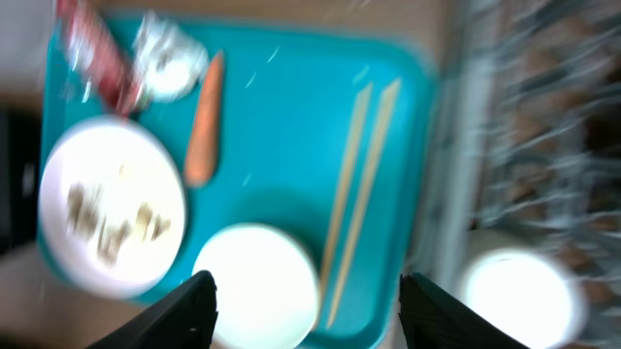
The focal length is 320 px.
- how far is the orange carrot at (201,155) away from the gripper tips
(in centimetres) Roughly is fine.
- 24 centimetres
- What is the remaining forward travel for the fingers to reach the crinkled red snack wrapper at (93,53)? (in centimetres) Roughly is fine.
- 28 centimetres
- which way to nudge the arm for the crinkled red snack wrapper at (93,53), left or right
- Left
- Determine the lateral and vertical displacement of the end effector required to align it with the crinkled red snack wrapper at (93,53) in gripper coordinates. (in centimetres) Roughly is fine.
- Left 23 centimetres; up 5 centimetres
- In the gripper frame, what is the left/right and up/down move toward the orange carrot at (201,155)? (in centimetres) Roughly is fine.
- Left 10 centimetres; down 4 centimetres
